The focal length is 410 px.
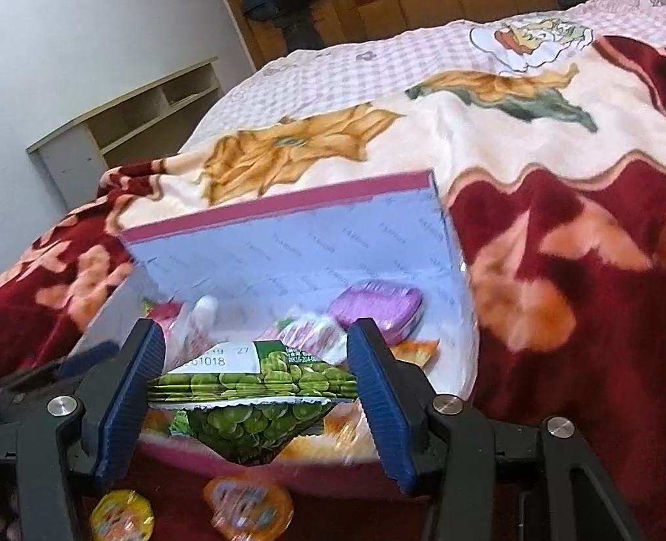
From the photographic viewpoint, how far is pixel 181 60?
90.81 inches

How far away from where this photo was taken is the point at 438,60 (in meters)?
0.741

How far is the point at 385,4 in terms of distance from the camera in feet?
7.973

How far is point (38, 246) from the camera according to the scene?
552mm

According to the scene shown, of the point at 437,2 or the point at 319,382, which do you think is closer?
the point at 319,382

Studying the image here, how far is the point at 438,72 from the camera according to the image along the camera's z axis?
70.6cm

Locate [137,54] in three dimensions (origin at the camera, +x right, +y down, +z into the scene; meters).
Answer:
(-1.111, -1.258, 1.912)

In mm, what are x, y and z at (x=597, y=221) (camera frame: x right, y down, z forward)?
(175, -25, 223)

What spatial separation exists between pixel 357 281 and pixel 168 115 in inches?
68.51

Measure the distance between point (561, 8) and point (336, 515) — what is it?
2.949m

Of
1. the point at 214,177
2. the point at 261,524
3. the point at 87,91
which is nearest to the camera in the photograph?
the point at 261,524

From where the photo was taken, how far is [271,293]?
0.333 m

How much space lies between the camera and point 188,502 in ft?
0.622

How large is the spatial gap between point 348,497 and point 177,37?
2.875 meters

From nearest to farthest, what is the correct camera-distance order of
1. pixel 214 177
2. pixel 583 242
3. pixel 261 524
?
pixel 261 524, pixel 583 242, pixel 214 177

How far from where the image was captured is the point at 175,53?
7.382 feet

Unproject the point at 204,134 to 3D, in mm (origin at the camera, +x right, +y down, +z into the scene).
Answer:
(-331, -355, 979)

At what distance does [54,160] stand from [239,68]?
2.137m

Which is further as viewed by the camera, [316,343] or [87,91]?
[87,91]

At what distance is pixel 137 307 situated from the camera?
0.337m

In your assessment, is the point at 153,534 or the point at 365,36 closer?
the point at 153,534

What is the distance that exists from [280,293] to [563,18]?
0.950m

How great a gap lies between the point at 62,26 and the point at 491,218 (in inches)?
84.34
